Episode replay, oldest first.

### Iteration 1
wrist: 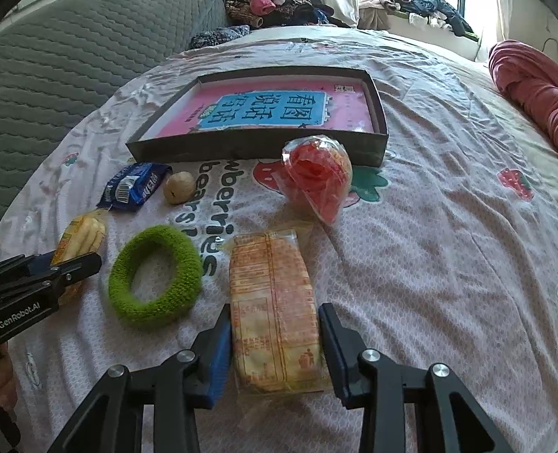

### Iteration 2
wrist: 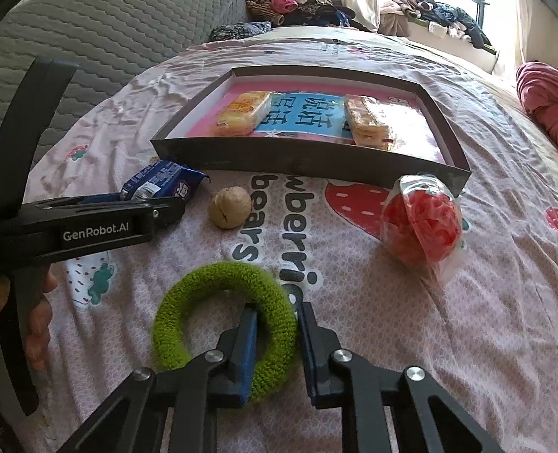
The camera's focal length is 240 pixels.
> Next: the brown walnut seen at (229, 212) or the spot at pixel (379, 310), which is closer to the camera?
The spot at pixel (379, 310).
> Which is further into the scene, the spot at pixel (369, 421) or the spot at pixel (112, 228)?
The spot at pixel (112, 228).
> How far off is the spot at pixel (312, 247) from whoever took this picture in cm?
15.4cm.
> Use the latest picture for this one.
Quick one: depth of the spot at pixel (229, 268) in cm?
12.8cm.
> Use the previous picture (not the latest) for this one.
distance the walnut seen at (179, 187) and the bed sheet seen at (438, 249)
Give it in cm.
22.0cm.
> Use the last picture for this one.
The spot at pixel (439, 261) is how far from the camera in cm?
10.3cm.
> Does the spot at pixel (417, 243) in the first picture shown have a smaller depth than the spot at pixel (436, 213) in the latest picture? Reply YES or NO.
NO.
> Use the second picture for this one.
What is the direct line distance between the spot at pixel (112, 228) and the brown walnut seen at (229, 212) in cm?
8.6cm.
